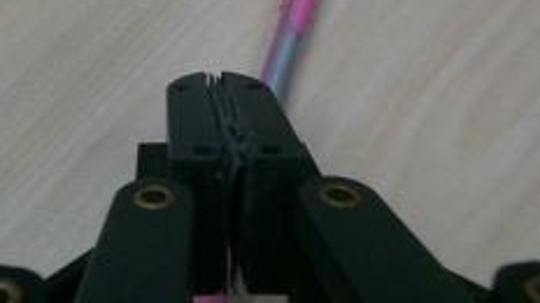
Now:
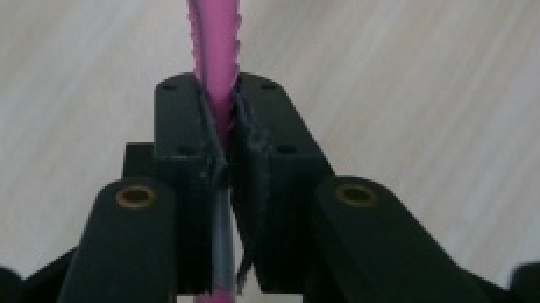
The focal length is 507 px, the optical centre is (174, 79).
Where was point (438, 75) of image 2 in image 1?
out of view
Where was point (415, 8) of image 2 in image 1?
out of view
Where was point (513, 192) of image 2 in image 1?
out of view
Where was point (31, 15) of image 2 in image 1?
out of view
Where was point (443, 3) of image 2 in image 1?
out of view
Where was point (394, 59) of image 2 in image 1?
out of view
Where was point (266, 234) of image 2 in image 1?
on the gripper
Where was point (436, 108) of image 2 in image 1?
out of view
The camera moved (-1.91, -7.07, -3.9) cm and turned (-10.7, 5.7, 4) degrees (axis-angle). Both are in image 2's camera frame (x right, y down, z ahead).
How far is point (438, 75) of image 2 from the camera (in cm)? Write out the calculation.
In image 1: out of view, so can't triangulate
Depth by eye ~ 17.6 cm
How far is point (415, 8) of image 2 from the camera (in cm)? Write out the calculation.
In image 1: out of view, so can't triangulate
Depth by eye ~ 18.2 cm
